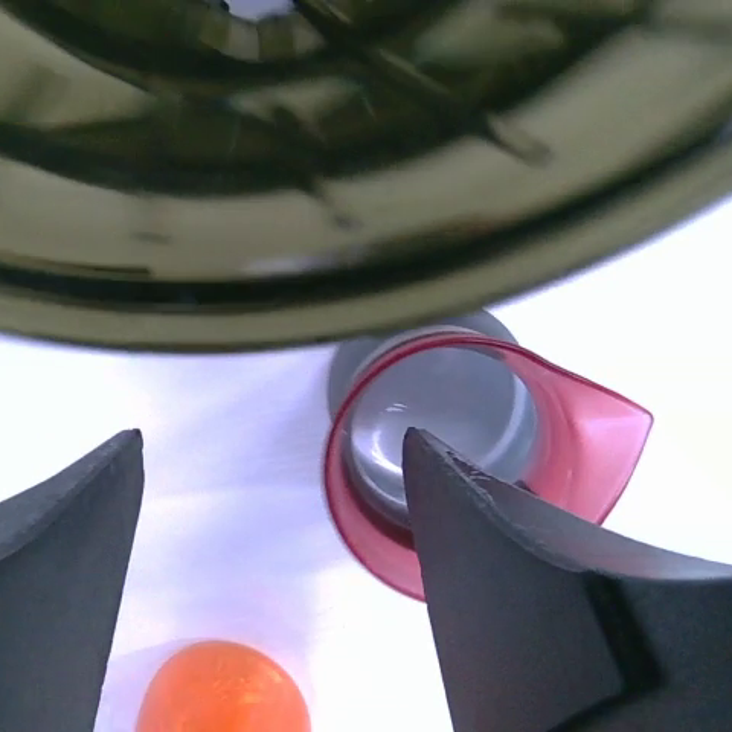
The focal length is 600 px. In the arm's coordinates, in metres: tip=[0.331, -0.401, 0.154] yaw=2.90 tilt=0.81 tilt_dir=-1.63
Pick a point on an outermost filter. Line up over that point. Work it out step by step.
Outermost filter: at (546, 430)
Where the gripper would land: (330, 381)
Gap right in the image ≈ 0.095 m
Gap up in the image ≈ -0.020 m
Image right, in the arm's axes = (cos(yaw), sin(yaw)) = (cos(2.90), sin(2.90)) = (-0.971, 0.239)
Image up, in the arm's axes = (-sin(yaw), cos(yaw)) = (-0.239, -0.971)
Move = gap right × image right + gap up × image up = 0.095 × (-0.971, 0.239) + (-0.020) × (-0.239, -0.971) = (-0.087, 0.042) m
Goal = tip + move = (0.331, -0.401) + (-0.087, 0.042) = (0.244, -0.359) m
Length of the move = √((-0.087)² + 0.042²) = 0.097 m
Lined up before the move (within 0.02 m)? 0.097 ≥ 0.02, so no
